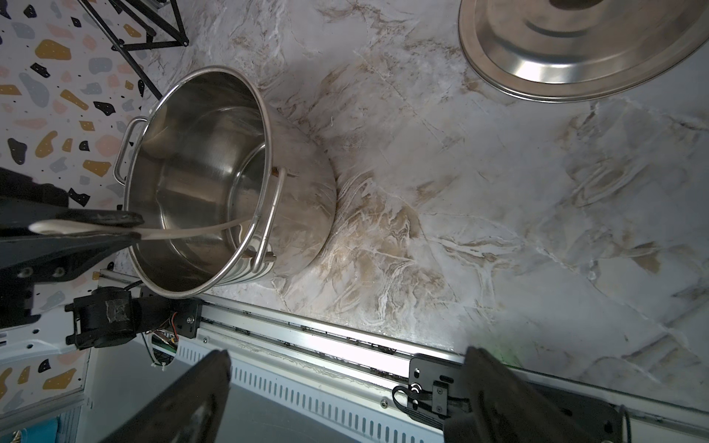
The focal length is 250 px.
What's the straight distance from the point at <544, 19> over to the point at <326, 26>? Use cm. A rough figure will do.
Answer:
33 cm.
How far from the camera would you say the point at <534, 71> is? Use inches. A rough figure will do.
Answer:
12 in.
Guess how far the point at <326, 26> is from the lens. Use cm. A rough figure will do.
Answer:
45 cm.
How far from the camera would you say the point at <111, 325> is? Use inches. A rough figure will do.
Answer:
16 in.
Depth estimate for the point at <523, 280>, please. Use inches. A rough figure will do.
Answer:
11 in.
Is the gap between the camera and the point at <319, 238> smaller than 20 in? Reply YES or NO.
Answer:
YES.
